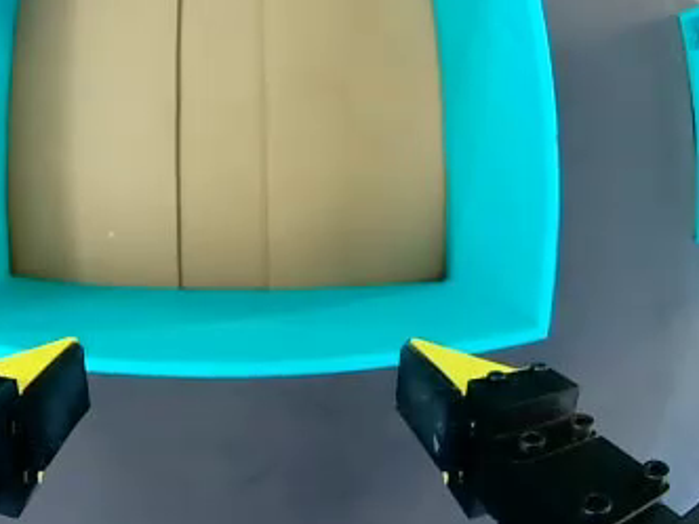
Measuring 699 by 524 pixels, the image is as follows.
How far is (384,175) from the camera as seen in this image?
341 mm

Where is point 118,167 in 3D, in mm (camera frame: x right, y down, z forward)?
(-169, -67, 291)

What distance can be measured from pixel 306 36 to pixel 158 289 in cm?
22.4

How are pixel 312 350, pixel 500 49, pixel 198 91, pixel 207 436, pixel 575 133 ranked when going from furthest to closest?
pixel 575 133 → pixel 207 436 → pixel 198 91 → pixel 500 49 → pixel 312 350

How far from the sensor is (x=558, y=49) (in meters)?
0.37

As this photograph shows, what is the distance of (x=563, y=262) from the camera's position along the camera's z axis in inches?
16.17

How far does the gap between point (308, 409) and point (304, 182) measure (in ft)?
0.63

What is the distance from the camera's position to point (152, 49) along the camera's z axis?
28.0cm

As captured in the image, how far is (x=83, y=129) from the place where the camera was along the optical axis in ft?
0.91

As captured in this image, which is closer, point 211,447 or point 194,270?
point 194,270

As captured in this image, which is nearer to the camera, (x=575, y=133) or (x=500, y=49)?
(x=500, y=49)

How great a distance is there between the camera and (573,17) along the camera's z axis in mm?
372

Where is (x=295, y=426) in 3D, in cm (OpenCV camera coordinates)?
(-4.0, 14.5, 37.3)

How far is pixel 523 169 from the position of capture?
251mm

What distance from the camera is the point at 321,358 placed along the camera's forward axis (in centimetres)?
21.6

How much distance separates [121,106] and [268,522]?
1.339 ft

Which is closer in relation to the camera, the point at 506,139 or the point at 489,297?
the point at 506,139

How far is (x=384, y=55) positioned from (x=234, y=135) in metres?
0.14

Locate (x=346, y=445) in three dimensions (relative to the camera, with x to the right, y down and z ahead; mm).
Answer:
(4, 169, 389)

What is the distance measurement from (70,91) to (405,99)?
0.867ft

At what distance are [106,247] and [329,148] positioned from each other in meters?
0.19

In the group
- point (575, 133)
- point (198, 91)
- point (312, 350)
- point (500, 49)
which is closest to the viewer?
point (312, 350)

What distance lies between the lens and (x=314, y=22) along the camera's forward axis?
1.004 feet
